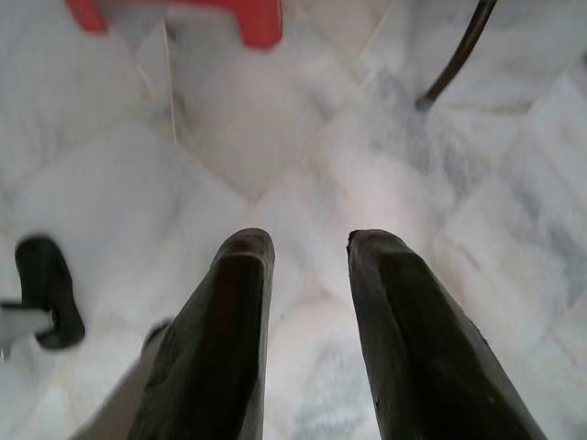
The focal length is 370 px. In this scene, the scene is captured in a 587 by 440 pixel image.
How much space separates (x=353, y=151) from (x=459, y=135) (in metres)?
0.20

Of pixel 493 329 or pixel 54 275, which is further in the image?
pixel 493 329

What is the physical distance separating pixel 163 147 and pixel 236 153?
4.82 inches

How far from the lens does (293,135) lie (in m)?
0.64

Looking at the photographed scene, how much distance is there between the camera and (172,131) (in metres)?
0.62

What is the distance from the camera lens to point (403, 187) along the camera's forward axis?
656 millimetres

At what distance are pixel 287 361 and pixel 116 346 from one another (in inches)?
11.61

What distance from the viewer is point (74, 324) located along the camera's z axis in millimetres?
610

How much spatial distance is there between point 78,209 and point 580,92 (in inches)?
36.21

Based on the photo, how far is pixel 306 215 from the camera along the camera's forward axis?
0.64m

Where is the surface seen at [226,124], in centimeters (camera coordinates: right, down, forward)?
(-11.3, -15.9, 62.8)

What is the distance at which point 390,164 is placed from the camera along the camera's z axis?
65.2cm

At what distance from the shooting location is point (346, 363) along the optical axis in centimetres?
65.5

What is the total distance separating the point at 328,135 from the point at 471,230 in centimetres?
31.5

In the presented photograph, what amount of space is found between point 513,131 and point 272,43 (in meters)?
0.46

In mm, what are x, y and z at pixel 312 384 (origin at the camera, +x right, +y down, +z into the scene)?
(36, 297, 652)

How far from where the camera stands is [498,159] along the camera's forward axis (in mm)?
667

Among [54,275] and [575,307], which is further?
[575,307]

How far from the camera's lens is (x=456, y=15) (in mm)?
649

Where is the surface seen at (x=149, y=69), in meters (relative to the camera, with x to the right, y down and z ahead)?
(-0.241, -0.250, 0.617)
